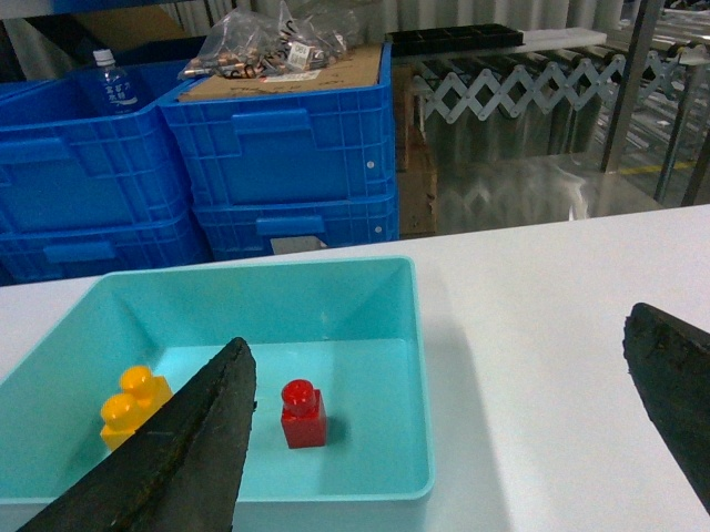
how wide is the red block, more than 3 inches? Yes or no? no
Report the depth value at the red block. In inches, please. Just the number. 14.1
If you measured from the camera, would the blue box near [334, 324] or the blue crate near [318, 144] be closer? blue box
